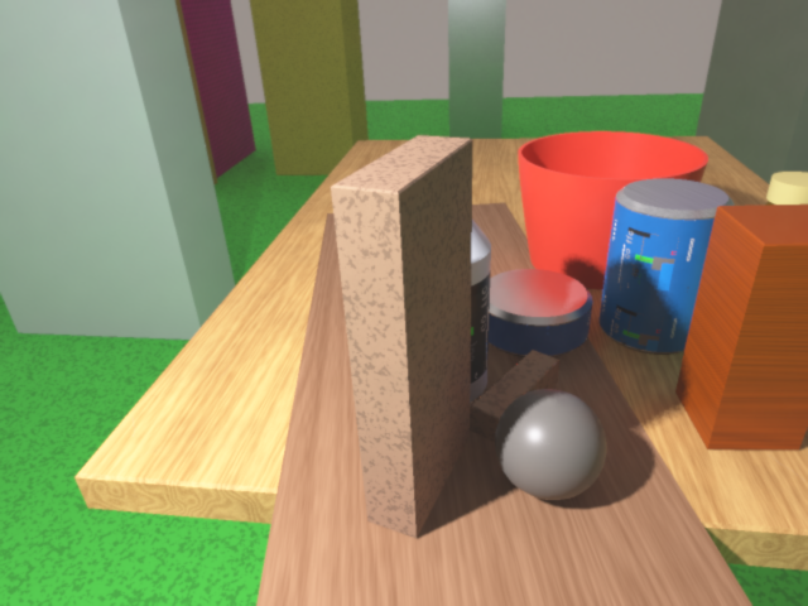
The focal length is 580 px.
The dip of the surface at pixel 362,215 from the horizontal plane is 90 deg.
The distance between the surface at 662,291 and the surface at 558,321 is 7.1 centimetres.
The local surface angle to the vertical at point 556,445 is 41 deg.
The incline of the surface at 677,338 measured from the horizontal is 90 deg.
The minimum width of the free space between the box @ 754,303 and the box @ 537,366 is 7.5 centimetres.
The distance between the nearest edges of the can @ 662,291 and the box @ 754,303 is 4.0 centimetres.
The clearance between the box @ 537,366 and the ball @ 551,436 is 1.0 centimetres.
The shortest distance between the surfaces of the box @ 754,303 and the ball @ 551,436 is 7.1 centimetres.
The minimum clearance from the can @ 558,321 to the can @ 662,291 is 1.0 centimetres.
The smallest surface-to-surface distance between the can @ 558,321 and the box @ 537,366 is 1.4 centimetres.
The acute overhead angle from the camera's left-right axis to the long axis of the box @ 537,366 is 50 deg.
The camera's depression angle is 29 deg.
